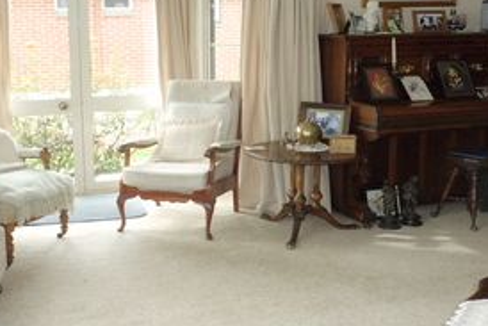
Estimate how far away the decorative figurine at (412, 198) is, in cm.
403.7
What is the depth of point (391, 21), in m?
4.287
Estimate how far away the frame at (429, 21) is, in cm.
456.4
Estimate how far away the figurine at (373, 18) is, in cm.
425.8
